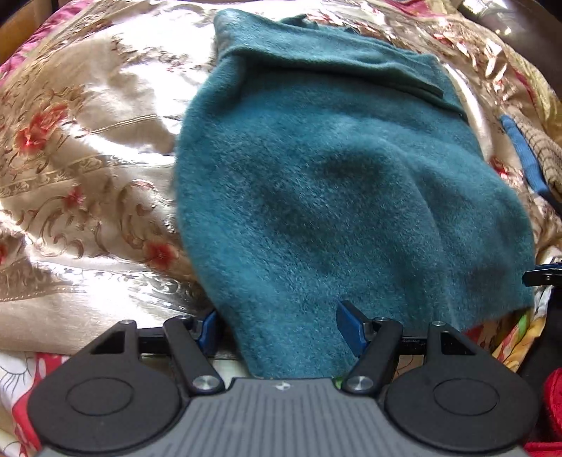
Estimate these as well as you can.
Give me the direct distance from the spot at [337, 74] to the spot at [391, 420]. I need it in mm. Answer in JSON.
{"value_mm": 339}
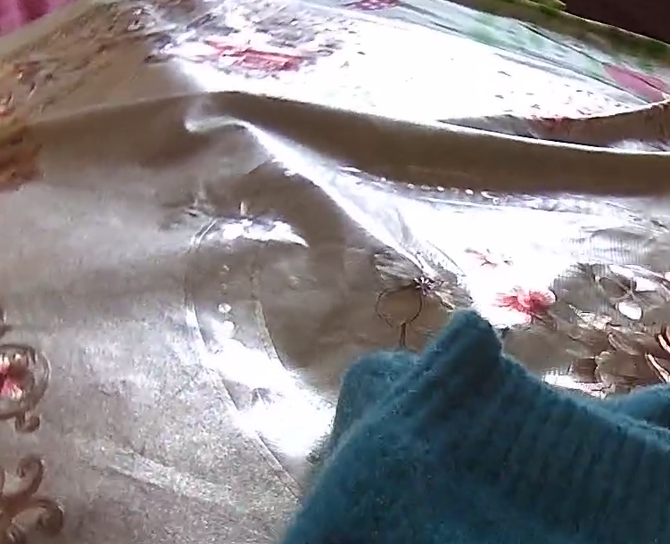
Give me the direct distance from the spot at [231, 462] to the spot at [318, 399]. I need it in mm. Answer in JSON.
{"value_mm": 47}
